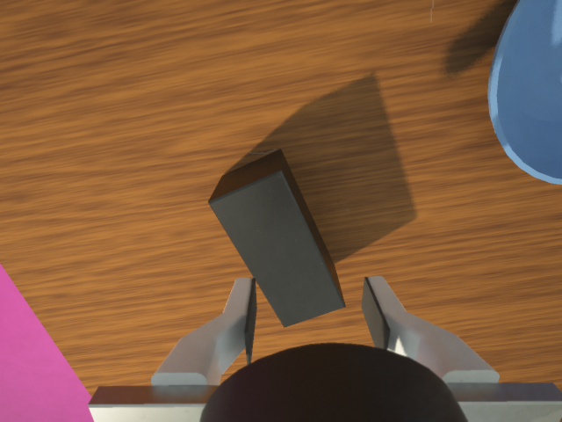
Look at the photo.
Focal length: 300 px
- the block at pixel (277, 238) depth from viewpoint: 6.5 inches
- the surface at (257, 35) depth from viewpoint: 6.5 inches
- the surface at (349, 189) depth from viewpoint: 8.0 inches
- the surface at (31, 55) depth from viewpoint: 6.7 inches
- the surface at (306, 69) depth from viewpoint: 6.8 inches
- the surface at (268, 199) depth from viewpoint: 6.1 inches
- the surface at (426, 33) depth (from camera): 6.5 inches
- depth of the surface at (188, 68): 6.8 inches
